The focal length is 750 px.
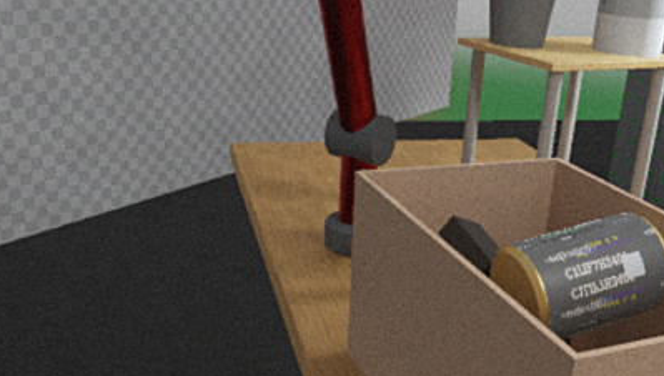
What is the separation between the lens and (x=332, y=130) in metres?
0.84

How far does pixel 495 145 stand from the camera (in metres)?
1.35

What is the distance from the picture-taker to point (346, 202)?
0.86 m

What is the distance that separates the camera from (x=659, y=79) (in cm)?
79.8

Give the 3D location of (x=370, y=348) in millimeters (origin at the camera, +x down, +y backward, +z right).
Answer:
(133, -618, 33)

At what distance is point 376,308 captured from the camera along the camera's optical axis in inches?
23.49

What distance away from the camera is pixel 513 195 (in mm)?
674

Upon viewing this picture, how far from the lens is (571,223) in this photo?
661 millimetres

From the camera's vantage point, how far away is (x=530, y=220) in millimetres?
690
